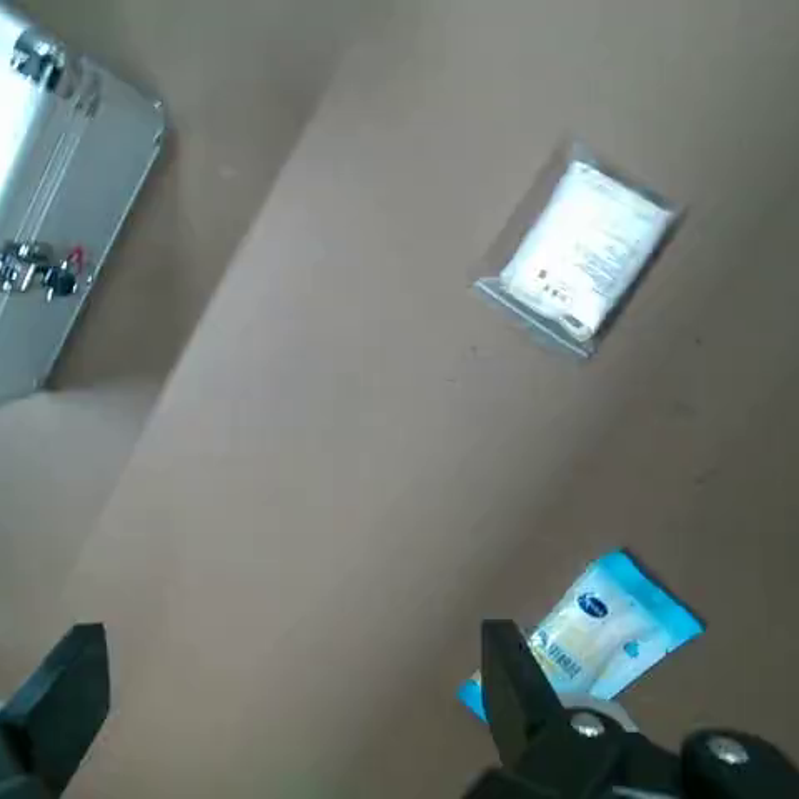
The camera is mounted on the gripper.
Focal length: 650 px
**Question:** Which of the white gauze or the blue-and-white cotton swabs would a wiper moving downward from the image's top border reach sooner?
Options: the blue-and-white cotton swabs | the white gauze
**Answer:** the white gauze

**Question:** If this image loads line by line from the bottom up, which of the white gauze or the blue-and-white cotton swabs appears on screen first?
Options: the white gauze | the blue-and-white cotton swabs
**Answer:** the blue-and-white cotton swabs

